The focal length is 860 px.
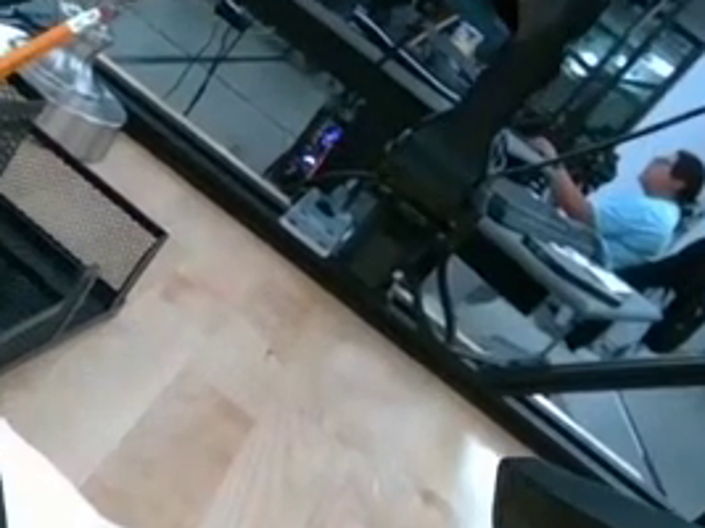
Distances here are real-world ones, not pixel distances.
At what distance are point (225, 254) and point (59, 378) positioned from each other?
28.2 centimetres

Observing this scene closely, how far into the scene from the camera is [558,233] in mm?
1257

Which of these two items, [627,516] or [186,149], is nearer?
[627,516]

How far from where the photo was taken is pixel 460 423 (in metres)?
0.68

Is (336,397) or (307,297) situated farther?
(307,297)

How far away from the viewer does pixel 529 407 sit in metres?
0.78

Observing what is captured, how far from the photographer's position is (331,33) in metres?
1.33

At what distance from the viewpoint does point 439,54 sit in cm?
141.3

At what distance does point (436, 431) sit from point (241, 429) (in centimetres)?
22.7

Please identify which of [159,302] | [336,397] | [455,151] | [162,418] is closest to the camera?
[162,418]

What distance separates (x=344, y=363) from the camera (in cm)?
62.0

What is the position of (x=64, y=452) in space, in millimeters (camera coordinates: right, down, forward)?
(-114, 75, 323)

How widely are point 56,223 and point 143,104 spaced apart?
13.87 inches

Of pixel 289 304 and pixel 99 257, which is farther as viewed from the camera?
pixel 289 304

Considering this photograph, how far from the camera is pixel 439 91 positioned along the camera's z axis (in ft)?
4.20

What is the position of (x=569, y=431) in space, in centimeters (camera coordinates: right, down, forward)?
(18.4, 14.9, 79.4)

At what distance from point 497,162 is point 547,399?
23.3 cm

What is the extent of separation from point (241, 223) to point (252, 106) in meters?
2.31

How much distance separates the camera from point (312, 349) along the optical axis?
23.60 inches

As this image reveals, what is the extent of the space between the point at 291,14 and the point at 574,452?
2.804 feet

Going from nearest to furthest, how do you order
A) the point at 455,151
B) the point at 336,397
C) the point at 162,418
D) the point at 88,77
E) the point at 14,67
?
the point at 14,67 < the point at 162,418 < the point at 336,397 < the point at 88,77 < the point at 455,151

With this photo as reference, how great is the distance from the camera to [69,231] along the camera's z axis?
0.43m

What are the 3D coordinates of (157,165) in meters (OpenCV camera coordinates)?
(-0.161, -0.082, 0.695)
